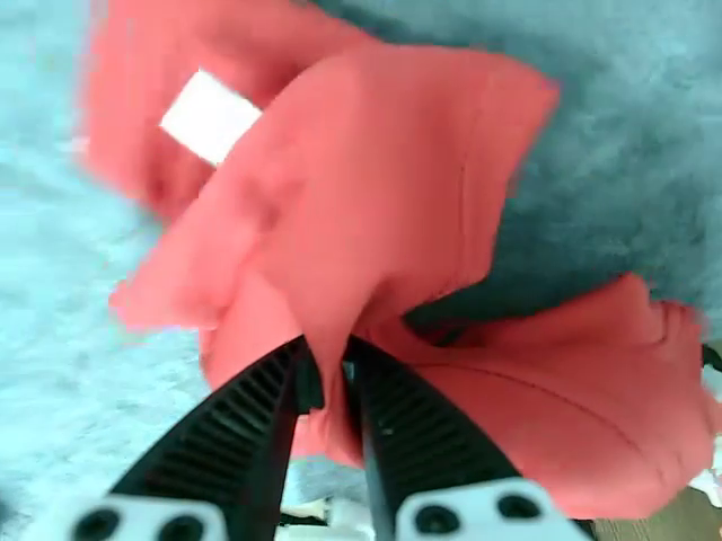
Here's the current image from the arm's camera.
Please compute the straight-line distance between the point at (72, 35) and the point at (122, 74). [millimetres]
17 mm
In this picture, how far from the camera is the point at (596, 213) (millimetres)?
176 mm
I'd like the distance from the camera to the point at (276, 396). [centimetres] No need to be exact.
11 cm
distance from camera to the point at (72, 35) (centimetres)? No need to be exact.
14 cm
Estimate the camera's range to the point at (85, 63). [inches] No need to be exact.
6 in
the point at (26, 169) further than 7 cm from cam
Yep
